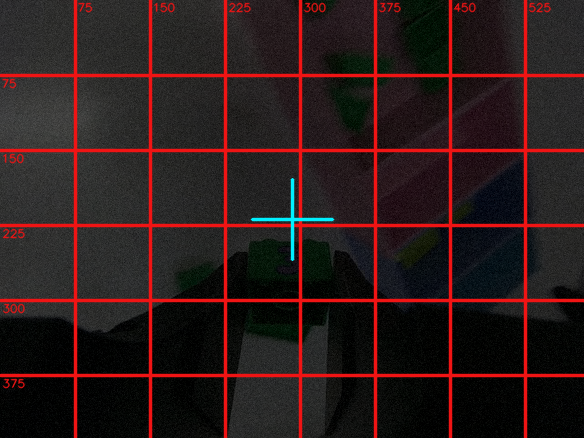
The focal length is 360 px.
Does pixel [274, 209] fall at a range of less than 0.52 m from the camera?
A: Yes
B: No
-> A
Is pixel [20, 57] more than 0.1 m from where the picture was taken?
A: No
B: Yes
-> B
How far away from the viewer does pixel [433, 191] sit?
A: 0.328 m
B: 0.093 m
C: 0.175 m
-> A
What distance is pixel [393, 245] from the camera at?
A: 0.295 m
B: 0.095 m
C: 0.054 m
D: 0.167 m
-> A
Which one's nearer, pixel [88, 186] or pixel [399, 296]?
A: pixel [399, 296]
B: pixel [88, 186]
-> B
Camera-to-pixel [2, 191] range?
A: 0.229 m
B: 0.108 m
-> A
